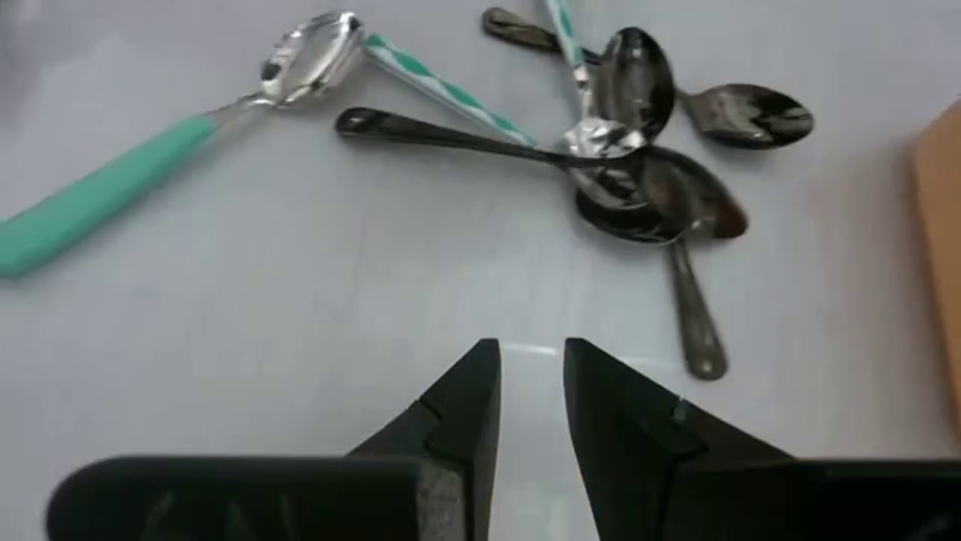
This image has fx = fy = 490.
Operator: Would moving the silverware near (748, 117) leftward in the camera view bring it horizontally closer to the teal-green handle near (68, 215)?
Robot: yes
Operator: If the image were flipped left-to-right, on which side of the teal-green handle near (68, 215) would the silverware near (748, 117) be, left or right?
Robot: left
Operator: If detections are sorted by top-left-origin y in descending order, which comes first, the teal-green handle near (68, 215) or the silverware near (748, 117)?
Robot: the teal-green handle
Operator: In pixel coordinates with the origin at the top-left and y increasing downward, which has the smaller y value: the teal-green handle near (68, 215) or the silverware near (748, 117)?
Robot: the silverware
